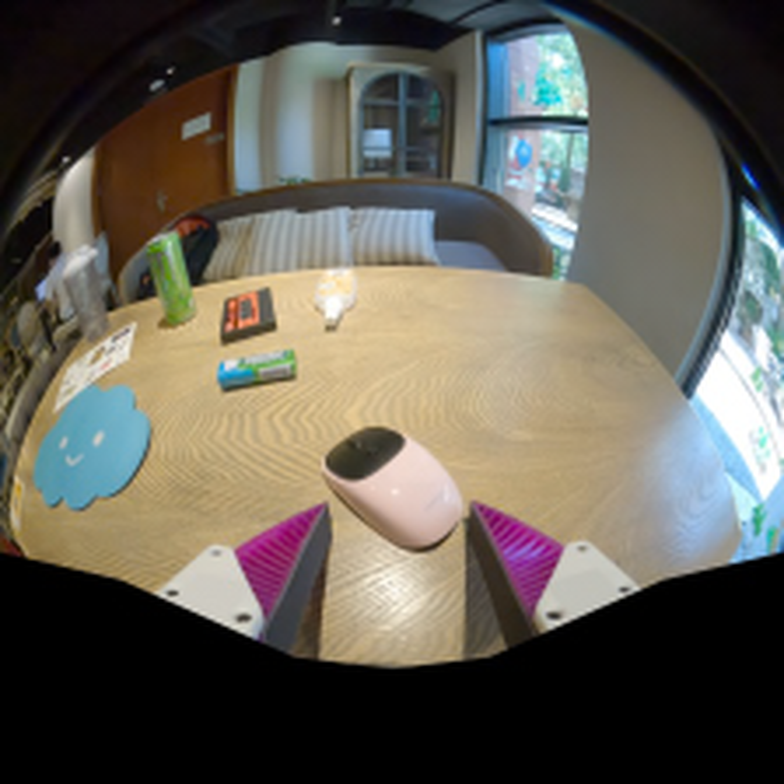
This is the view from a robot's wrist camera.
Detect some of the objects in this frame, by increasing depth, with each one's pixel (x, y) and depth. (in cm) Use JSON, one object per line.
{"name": "pink computer mouse", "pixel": [383, 474], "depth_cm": 19.4}
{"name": "green can", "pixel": [166, 257], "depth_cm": 31.8}
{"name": "black and red cassette", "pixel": [250, 313], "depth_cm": 37.9}
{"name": "striped cushion", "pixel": [316, 239], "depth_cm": 105.0}
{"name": "striped cushion", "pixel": [379, 236], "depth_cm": 106.4}
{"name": "striped cushion", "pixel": [229, 260], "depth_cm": 107.8}
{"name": "grey sofa", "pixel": [474, 229], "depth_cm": 123.3}

